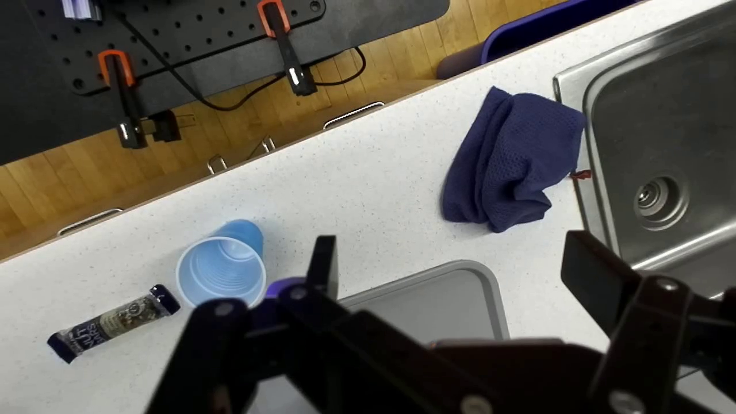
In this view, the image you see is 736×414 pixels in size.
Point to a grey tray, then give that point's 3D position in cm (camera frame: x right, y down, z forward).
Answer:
[437, 305], at (9.7, 15.3, 62.6)

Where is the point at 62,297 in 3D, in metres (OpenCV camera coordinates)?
(-0.402, 0.124, 0.546)

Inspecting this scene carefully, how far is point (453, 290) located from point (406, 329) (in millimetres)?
93

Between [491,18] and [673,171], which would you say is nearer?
[673,171]

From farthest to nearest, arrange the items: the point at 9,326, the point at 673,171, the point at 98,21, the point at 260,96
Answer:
1. the point at 260,96
2. the point at 673,171
3. the point at 9,326
4. the point at 98,21

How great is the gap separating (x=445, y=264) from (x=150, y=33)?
0.470 meters

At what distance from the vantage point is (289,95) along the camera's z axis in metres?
1.349

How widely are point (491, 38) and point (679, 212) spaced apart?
0.545 m

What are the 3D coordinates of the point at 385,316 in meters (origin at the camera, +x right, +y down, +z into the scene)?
(0.020, 0.168, 0.618)

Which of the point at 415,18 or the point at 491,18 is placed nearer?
the point at 415,18

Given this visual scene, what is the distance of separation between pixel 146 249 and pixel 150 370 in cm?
18.2

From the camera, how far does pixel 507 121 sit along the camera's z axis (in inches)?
20.13

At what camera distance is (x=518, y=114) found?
0.519 metres

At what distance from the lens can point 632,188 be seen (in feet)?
2.532

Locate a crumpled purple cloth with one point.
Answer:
[514, 161]

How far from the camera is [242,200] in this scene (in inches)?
21.51

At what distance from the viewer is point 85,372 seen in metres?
0.578

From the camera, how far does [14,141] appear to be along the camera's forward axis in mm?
486

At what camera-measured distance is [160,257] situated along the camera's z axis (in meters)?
0.550
